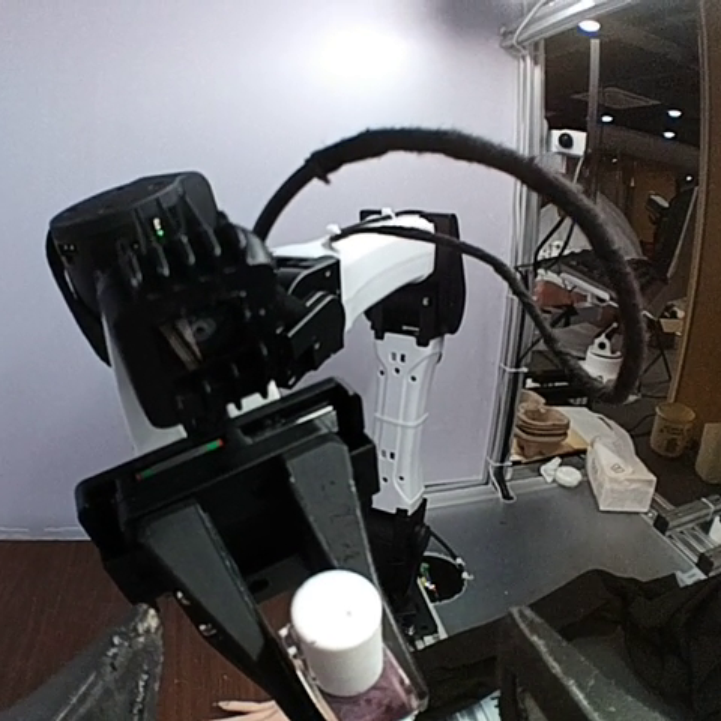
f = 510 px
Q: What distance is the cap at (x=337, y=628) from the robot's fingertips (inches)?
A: 0.7
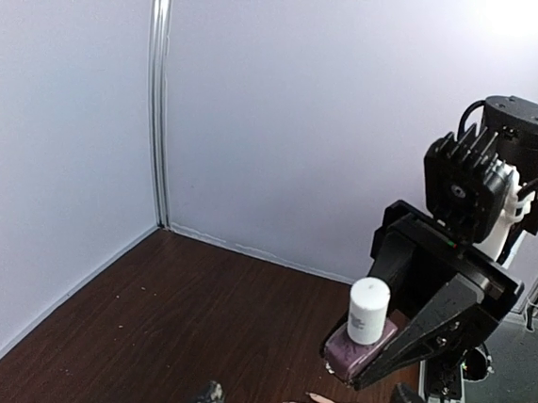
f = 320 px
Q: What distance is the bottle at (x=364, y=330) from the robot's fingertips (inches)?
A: 1.8
